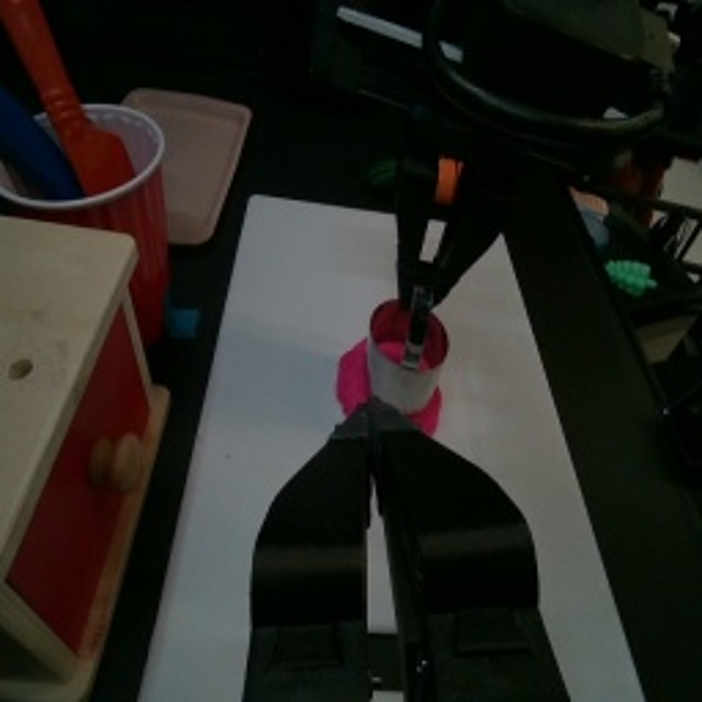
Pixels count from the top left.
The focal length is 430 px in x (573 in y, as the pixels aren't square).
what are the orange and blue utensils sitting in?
they're in a red cup with a white rim.

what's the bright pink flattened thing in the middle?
it looks like a piece of pink play dough.

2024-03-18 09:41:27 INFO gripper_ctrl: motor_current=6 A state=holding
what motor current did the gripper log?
6 A

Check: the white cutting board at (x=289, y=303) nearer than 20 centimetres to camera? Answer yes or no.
No.

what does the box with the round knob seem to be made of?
wood

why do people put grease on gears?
grease cuts down friction and wear between the teeth.

